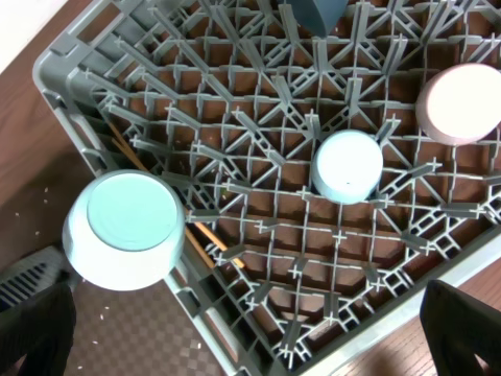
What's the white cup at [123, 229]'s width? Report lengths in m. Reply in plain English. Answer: It's about 0.108 meters across.
